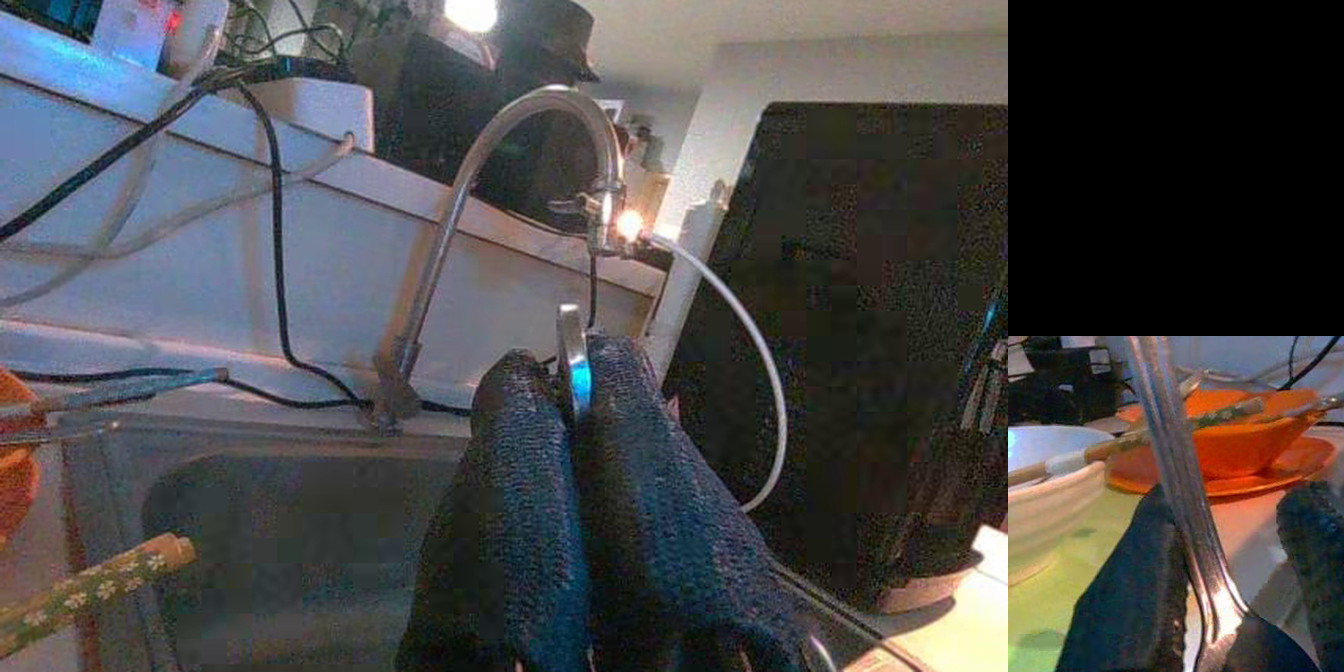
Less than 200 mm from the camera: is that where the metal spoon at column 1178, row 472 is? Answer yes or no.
Yes
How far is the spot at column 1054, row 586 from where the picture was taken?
It's roughly 211 mm from the lens.
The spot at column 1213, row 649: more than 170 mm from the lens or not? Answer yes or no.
No
